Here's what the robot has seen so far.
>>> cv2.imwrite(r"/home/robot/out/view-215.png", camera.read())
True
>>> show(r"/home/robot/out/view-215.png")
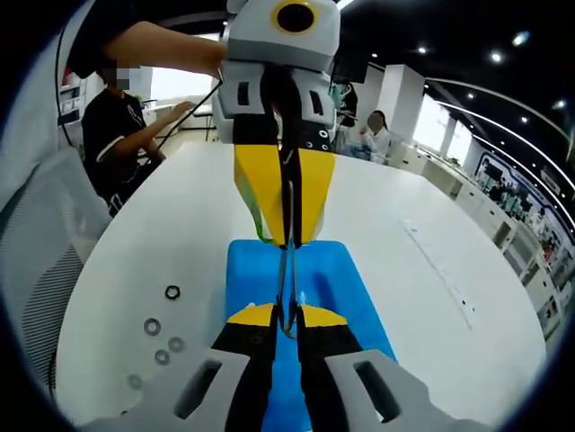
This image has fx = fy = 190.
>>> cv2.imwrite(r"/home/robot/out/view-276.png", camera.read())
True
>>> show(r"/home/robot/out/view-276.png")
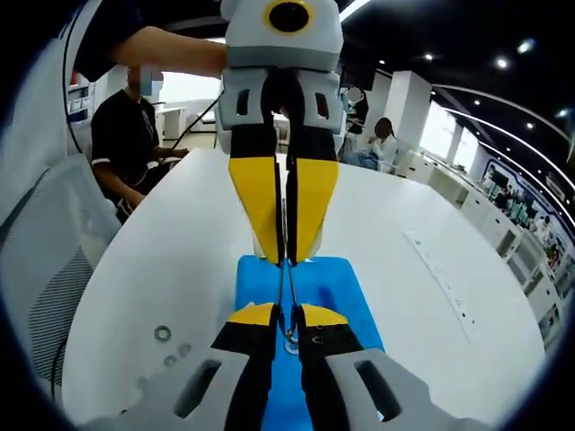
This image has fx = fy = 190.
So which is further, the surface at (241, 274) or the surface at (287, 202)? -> surface at (241, 274)
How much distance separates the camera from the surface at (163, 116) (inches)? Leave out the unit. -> 106.2
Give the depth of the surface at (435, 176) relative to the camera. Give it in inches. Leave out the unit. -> 86.7
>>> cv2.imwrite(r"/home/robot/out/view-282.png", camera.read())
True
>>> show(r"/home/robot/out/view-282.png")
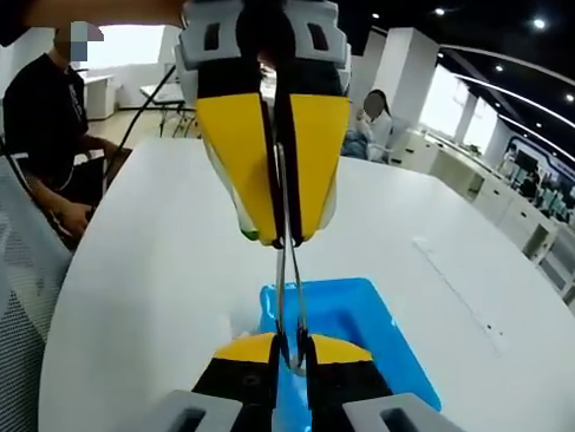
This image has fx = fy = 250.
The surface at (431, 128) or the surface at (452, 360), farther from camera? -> surface at (431, 128)
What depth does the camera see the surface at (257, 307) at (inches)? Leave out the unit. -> 10.1
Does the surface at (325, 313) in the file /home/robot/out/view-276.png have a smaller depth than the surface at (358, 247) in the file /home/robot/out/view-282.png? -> Yes
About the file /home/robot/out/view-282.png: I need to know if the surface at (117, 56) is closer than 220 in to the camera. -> Yes
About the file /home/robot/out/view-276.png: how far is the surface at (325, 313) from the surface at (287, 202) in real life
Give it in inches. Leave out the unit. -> 2.4
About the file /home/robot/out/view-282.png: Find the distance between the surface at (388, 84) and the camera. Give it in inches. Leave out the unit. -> 140.1
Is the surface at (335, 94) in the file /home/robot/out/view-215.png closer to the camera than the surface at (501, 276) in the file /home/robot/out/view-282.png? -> No
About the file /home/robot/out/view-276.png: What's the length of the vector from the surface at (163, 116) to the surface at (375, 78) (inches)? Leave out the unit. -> 183.6
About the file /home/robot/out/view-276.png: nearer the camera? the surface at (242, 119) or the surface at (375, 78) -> surface at (242, 119)
